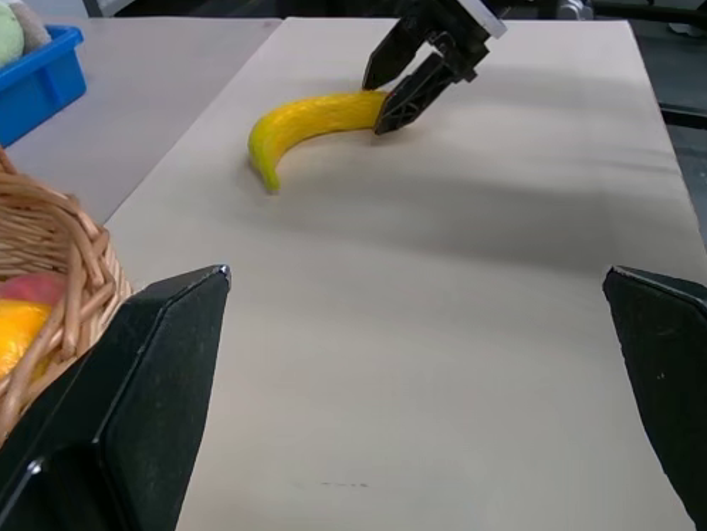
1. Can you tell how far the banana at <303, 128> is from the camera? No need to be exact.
From where the picture was taken, the banana at <303, 128> is about 17 inches away.
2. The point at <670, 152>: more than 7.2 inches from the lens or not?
yep
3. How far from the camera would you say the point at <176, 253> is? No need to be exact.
Relative to the camera, the point at <176, 253> sits at a depth of 14 inches.
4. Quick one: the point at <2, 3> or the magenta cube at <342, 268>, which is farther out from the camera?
I don't see the magenta cube anywhere in the frame.
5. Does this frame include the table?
yep
